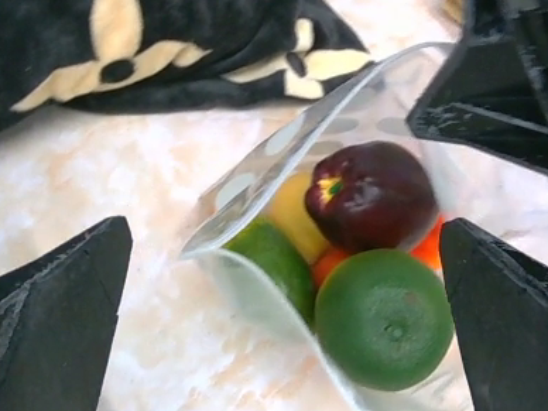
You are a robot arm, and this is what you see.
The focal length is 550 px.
What would you say the width of the dark red toy apple is?
3.0 inches
What's the range from the camera to the dark red toy apple?
12.3 inches
What's the distance from my viewpoint to the food at (383,310)?
11.3 inches
